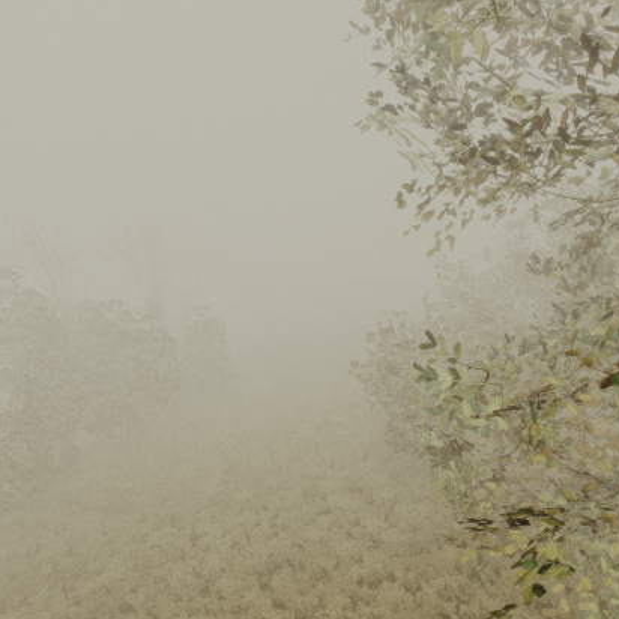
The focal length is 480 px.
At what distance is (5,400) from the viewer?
30470 mm

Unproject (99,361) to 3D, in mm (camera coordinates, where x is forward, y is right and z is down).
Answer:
(20795, -9225, 2382)

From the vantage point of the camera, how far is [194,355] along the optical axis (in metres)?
24.6

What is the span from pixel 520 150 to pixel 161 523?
1366 centimetres

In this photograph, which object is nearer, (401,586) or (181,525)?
(401,586)

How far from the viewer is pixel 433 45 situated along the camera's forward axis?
376 centimetres

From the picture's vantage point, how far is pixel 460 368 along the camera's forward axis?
463 centimetres

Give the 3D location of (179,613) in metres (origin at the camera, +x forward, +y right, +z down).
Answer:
(9.70, -2.82, 6.60)

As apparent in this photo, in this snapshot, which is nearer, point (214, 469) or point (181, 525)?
point (181, 525)

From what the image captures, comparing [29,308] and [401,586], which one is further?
[29,308]

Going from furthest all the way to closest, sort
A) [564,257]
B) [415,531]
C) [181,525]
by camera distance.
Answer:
[564,257] → [181,525] → [415,531]

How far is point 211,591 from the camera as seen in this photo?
10383 mm

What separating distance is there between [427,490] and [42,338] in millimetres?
14519

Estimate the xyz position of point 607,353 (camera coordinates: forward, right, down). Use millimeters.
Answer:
(4456, 2737, 435)

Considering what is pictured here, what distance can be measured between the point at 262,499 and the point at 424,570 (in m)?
5.71

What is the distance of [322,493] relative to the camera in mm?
14080

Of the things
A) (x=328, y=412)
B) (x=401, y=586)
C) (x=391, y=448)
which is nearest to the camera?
(x=401, y=586)

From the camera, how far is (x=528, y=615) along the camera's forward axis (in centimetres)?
815

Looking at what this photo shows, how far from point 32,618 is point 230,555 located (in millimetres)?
4504

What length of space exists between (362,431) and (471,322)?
555cm

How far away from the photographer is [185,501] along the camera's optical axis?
14160mm

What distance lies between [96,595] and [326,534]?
216 inches
